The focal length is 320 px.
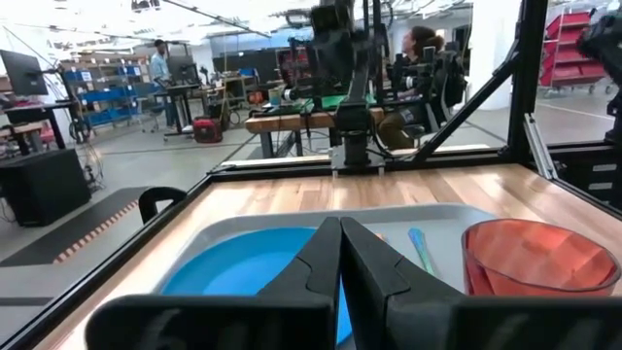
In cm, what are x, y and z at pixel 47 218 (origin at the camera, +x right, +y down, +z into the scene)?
(-229.0, 34.9, 267.9)

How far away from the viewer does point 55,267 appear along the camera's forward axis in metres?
2.059

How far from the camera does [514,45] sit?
64.9 cm

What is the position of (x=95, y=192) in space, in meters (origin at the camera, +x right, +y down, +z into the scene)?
(-2.408, 0.158, 3.454)

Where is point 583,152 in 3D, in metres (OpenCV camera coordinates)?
(0.594, -0.056, 0.684)

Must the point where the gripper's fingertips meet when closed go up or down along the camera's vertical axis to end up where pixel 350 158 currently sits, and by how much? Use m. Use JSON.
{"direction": "up", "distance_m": 0.064}

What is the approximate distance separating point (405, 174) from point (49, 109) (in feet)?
13.399

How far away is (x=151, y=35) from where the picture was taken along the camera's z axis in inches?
201.93

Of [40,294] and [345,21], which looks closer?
[345,21]

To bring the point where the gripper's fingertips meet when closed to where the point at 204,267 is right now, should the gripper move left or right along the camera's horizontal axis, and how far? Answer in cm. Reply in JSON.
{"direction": "left", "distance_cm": 15.6}

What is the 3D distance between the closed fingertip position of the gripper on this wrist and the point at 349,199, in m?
0.516

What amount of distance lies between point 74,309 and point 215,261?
0.172m

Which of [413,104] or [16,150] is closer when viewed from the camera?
[413,104]

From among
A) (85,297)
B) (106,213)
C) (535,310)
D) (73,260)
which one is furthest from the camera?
(106,213)

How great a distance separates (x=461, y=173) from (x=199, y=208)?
567mm

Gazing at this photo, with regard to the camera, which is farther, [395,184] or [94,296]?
[395,184]

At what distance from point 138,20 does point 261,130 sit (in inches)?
183.45

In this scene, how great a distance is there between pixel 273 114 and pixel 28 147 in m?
2.880

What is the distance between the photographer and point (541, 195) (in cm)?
55.1

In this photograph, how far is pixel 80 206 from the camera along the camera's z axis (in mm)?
3050

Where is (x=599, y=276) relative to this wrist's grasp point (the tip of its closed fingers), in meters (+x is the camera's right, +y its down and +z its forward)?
(0.188, 0.049, 0.106)

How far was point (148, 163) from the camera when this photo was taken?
13.978ft

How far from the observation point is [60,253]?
2236mm

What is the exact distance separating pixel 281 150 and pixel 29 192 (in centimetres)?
218.3

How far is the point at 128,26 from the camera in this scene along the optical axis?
4977mm

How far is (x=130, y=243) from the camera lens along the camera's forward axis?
0.496 meters

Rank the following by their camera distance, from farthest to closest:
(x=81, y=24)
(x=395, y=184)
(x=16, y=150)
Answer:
(x=81, y=24) → (x=16, y=150) → (x=395, y=184)
